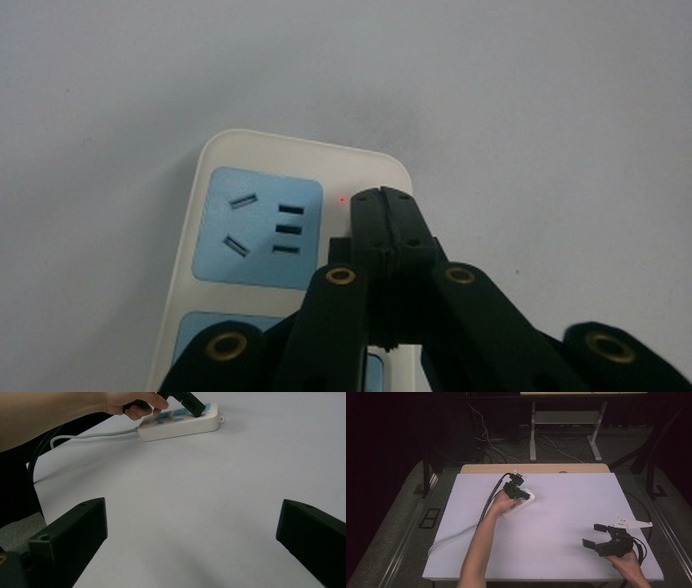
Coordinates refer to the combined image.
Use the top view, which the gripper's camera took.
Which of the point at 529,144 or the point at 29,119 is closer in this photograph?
the point at 29,119

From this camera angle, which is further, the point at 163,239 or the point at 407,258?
the point at 163,239

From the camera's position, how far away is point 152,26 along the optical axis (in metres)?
0.152

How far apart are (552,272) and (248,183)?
0.139 metres

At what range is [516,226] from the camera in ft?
0.535

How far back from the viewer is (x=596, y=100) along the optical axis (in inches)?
8.04

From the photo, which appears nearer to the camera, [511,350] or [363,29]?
[511,350]

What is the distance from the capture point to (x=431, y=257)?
0.075 m

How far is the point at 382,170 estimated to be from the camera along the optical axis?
0.122 meters

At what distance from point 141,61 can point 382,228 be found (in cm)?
12.9

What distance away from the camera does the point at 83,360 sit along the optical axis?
10.8 cm

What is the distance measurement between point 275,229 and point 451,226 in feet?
0.273

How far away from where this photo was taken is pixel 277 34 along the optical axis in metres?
0.166

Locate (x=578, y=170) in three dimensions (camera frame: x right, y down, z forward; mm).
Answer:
(121, -13, 183)

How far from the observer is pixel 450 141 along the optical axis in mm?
170

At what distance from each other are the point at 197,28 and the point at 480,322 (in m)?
0.164

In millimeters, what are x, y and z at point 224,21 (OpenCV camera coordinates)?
(-56, -80, 161)
